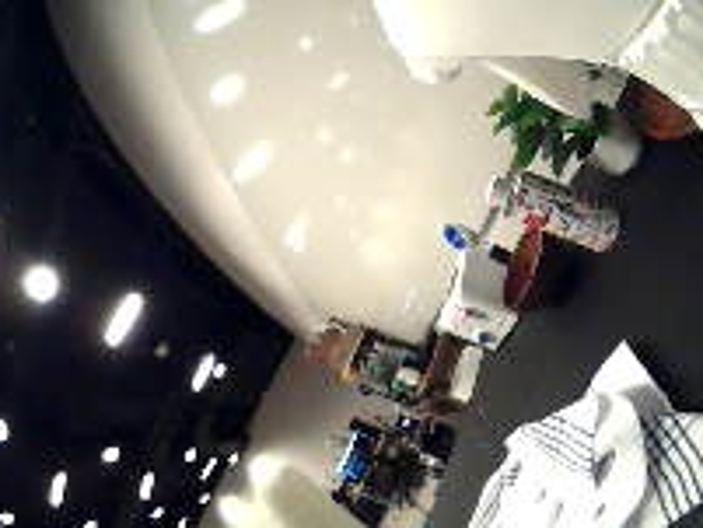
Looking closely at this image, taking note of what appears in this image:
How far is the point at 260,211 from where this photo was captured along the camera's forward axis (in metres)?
1.51

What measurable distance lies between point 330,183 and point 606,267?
36.57 inches

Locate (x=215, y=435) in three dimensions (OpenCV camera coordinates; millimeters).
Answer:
(-2977, 3701, 4838)

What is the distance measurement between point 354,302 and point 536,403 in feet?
5.78

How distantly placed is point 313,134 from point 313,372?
6.45 m

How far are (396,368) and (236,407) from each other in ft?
17.66

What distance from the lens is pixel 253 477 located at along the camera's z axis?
5004 mm

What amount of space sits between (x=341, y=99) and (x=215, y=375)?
5.43 meters

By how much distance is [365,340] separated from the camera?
261.8 centimetres

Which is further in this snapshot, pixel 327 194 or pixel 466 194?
pixel 327 194

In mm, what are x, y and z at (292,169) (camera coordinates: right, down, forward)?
(-252, -389, 1060)

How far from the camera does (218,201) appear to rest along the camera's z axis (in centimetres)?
215.3

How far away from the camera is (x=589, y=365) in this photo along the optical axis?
265 mm

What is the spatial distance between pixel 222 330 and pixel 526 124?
5.29m

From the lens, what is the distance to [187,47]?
702 mm

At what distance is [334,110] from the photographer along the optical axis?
0.73 metres

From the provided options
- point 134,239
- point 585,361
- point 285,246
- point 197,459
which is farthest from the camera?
point 197,459

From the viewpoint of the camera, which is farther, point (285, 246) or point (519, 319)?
point (285, 246)

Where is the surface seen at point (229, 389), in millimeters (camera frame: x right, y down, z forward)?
(-2597, 2661, 5106)

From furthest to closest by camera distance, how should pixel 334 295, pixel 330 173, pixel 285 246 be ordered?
pixel 334 295, pixel 285 246, pixel 330 173

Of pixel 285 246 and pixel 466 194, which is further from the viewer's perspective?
pixel 285 246

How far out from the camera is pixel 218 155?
121.8cm

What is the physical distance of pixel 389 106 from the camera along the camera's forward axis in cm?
63.7
